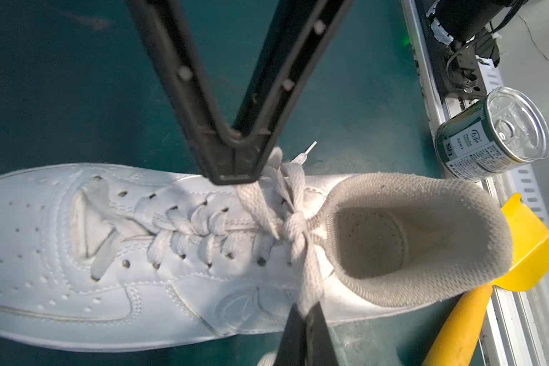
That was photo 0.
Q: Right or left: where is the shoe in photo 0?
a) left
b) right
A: a)
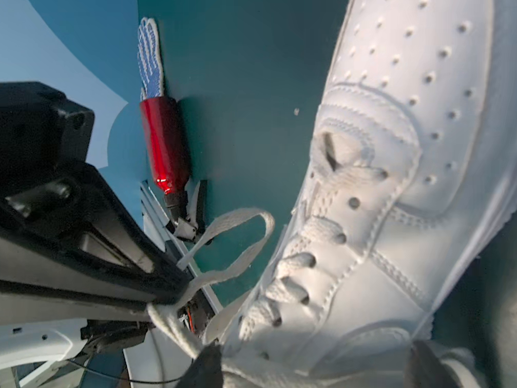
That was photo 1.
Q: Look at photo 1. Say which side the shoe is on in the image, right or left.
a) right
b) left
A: a)
